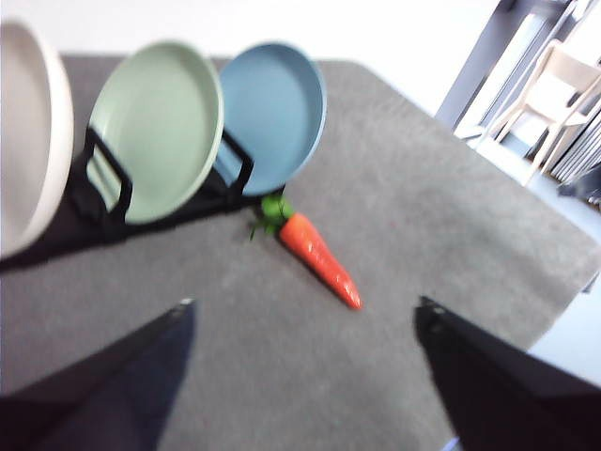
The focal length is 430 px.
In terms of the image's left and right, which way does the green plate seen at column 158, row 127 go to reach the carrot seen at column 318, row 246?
Right.
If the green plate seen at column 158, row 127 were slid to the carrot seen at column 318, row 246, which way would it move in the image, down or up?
Down.
